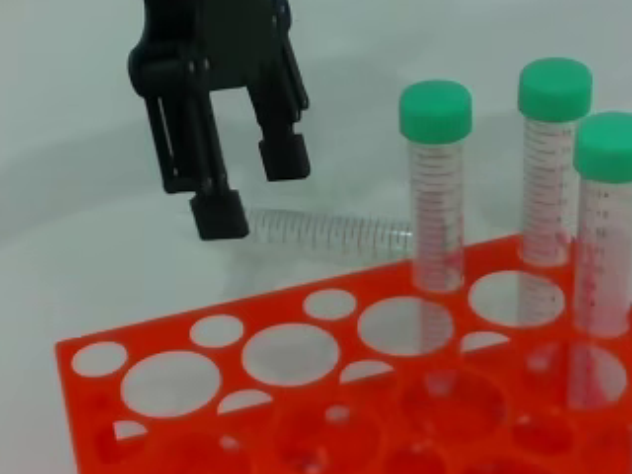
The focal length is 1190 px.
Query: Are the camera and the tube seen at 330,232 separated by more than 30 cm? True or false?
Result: true
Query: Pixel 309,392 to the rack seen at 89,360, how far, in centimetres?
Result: 7.7 cm or so.
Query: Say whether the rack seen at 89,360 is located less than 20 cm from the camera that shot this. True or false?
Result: false
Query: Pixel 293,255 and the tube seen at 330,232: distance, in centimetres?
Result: ~2.3 cm
